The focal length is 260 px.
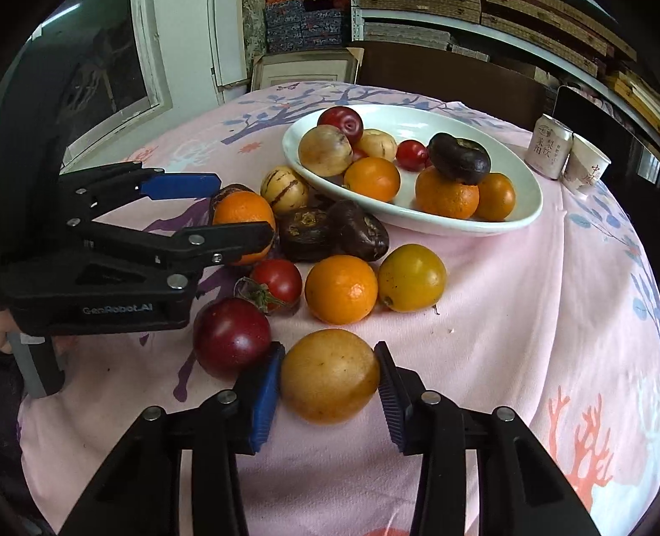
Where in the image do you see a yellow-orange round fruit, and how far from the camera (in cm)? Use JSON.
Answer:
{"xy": [330, 375], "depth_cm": 9.2}

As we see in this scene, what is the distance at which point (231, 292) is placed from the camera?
15.4 cm

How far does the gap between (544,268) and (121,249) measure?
0.874 ft

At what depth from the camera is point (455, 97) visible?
82.1 cm

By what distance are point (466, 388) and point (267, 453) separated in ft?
0.333

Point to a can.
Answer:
(547, 146)

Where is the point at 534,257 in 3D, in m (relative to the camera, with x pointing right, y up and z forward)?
(0.168, 0.012, 0.164)

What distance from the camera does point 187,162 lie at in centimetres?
28.3

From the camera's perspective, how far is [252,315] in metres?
0.109

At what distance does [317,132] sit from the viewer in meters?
0.162

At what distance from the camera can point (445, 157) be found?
0.135 metres

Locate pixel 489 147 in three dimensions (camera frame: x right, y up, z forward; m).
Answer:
(0.193, 0.150, 0.247)

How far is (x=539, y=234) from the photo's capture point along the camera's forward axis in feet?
0.597

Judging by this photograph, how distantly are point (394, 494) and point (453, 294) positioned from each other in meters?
0.117

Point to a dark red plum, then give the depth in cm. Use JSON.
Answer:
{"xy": [231, 335], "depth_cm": 10.0}

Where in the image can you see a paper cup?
(585, 165)

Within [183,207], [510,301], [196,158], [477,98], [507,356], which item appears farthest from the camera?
[477,98]

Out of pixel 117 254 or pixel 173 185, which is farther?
pixel 173 185

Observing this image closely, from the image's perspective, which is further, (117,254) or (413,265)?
(413,265)

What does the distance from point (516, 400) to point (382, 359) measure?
0.268ft

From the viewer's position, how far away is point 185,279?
8.0 cm
